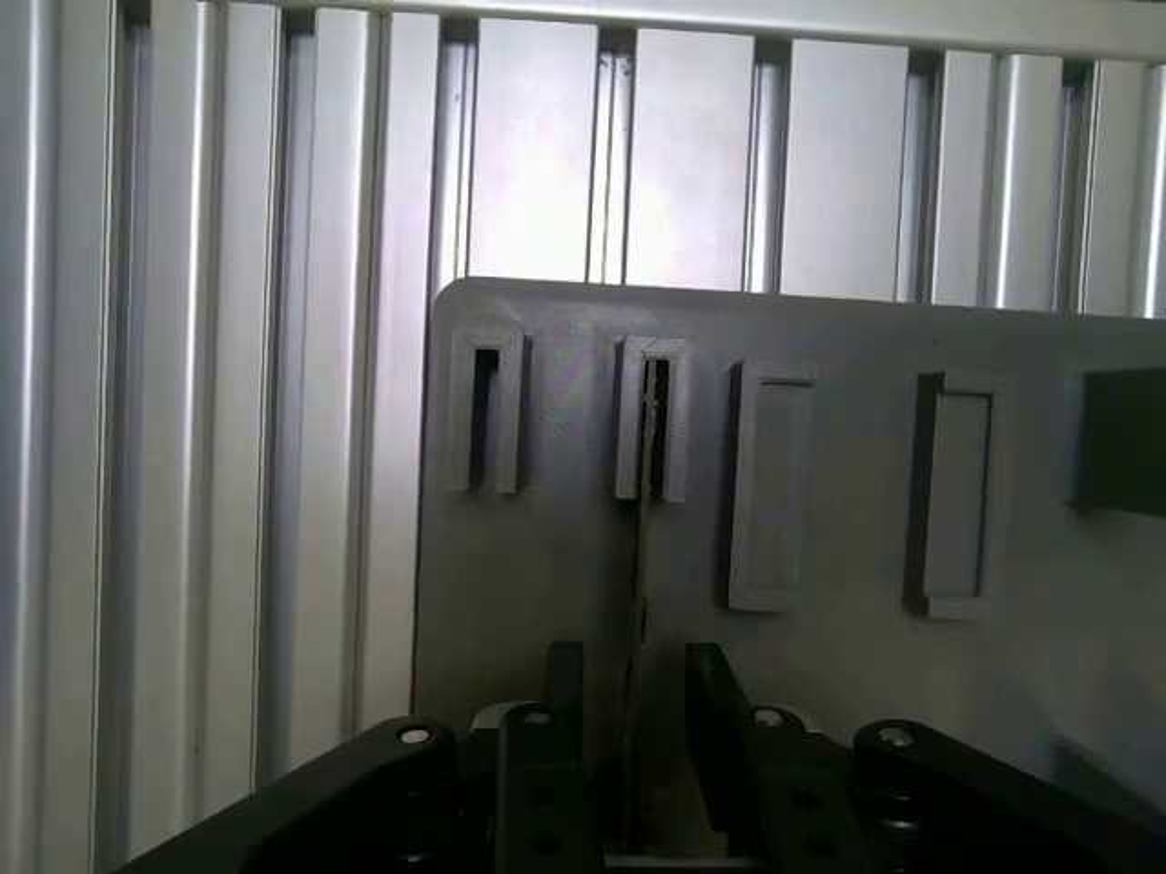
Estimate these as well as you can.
the grey slot holder near (961, 468) real-world length: 5.8 cm
